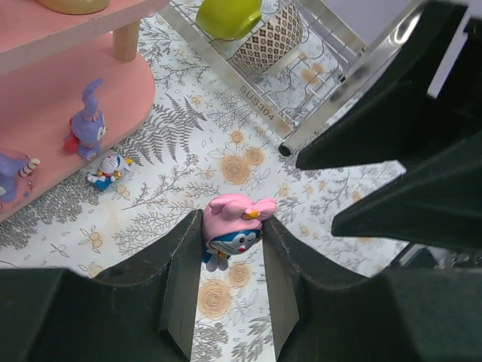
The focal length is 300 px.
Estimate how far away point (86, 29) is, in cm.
18.4
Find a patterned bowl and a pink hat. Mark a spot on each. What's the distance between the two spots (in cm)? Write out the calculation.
Patterned bowl: at (269, 49), depth: about 39.9 cm
Pink hat: at (231, 213), depth: about 12.3 cm
Gap across the image: about 20.0 cm
Depth gap = 39.9 - 12.3 = 27.6 cm
Total distance = sqrt(gap across the image^2 + depth gap^2) = sqrt(20.0^2 + 27.6^2) = 34.1 cm
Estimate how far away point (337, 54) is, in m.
0.62
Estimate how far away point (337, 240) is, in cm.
43.0
